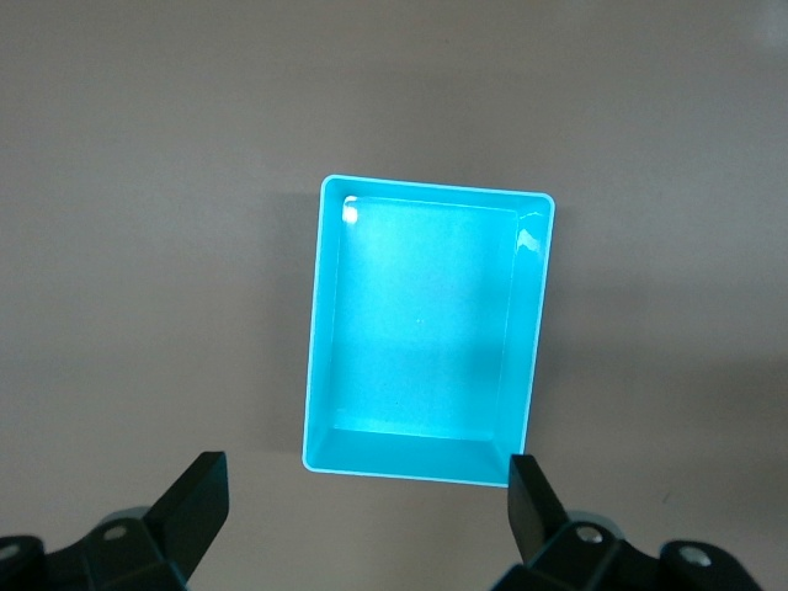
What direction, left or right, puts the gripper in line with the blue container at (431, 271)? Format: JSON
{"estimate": "right"}
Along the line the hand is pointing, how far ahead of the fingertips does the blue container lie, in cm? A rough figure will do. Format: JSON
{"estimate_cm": 44}
